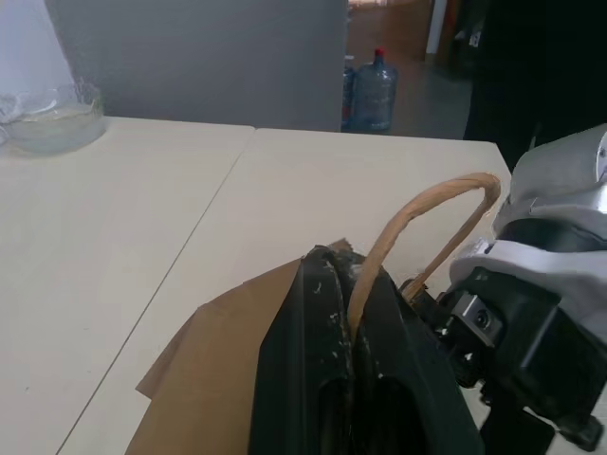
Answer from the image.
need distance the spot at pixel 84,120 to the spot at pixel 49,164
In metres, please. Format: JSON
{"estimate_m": 0.090}

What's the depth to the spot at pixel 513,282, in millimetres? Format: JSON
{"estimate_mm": 138}

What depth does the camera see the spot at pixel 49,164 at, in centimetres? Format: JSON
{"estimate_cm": 56.2}

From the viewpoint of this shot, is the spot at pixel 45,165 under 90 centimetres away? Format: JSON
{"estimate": true}

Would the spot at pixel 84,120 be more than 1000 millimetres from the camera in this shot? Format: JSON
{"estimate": false}

